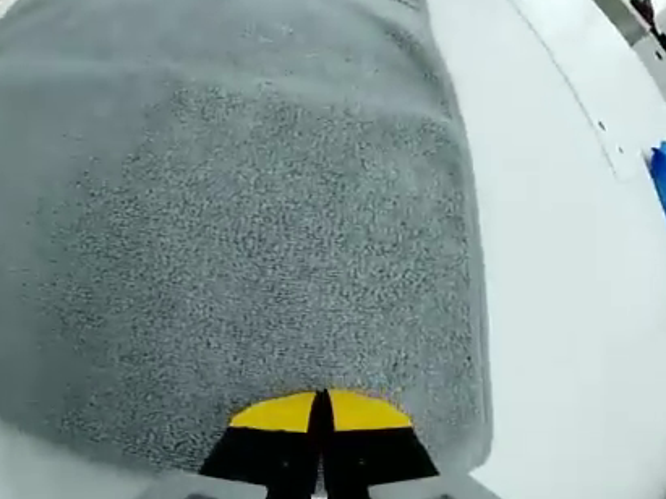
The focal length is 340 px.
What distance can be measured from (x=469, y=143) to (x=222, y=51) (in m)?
0.149

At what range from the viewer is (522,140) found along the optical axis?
0.199 meters

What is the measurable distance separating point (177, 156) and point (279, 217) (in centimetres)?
5.3

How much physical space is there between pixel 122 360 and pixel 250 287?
5.8 cm

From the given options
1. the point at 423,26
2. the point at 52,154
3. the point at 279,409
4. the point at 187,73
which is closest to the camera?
the point at 279,409

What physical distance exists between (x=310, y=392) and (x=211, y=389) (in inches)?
1.42

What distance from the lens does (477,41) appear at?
0.228 meters

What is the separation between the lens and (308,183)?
14.5 centimetres

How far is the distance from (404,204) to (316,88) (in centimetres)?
7.6

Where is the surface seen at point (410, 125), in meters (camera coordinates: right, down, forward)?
(0.042, -0.066, 0.172)

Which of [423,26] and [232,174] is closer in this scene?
[232,174]

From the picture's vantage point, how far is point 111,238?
0.381 feet

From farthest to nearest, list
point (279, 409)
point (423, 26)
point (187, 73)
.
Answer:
point (423, 26) → point (187, 73) → point (279, 409)

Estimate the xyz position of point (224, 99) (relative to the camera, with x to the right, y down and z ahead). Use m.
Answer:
(-0.052, -0.072, 0.148)

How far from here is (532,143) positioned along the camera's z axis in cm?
20.2

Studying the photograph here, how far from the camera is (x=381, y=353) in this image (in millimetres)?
130

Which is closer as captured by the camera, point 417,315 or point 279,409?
point 279,409

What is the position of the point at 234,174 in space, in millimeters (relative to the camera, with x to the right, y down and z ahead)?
(-41, -32, 138)

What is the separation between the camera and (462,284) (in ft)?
0.490

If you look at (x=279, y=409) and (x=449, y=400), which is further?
(x=449, y=400)

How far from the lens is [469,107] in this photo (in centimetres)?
19.3

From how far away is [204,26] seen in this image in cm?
16.3
